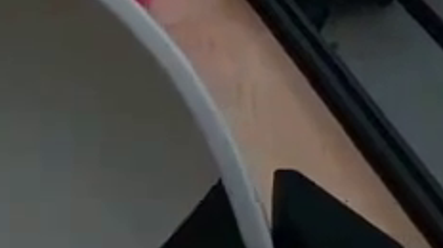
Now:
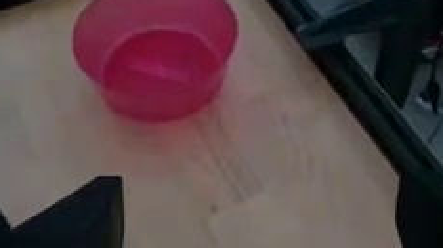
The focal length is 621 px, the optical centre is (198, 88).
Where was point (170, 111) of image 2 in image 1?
hidden
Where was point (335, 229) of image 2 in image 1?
[264, 154]
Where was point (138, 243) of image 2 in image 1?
hidden
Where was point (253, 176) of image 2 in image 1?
hidden
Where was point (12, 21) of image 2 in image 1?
out of view
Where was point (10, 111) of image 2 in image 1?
out of view
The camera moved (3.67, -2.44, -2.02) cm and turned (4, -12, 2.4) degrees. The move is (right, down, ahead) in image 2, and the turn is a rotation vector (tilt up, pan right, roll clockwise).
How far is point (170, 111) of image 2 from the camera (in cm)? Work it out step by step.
Same point in image 1: hidden, so can't triangulate
Depth by eye ≈ 43.5 cm
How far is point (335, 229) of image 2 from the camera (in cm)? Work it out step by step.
Same point in image 1: (264, 154)
Lens distortion: small
Without the rotation = (264, 154) rotated by (-4, 12, -2.4) degrees = (406, 197)
Parallax in x = 406 - 335 = 71 px
Pixels from centre = 406 - 198 = 208 px
Depth = (focal length * move right - pixels from centre * move ahead) / parallax = (621 * 3.67 - 208 * (-2.02)) / 71 = (2279.07 - (-420.16)) / 71 = 2699.23 / 71 = 38.0 cm
